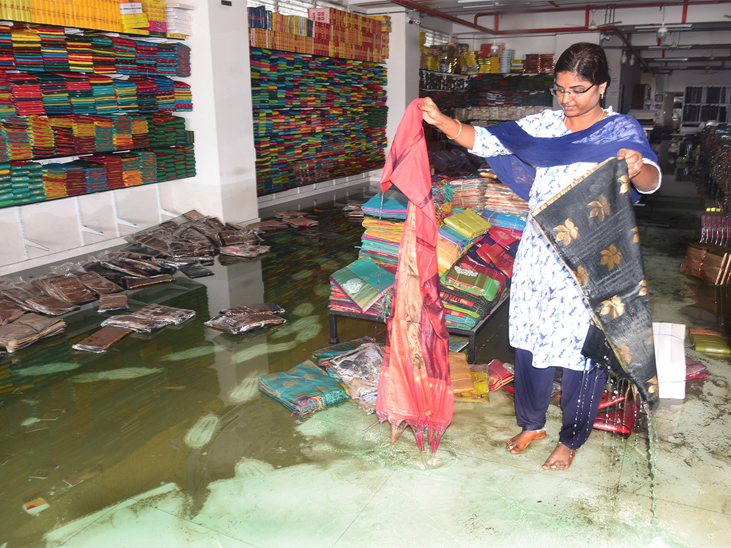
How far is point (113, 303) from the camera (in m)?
4.84
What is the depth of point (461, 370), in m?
3.35
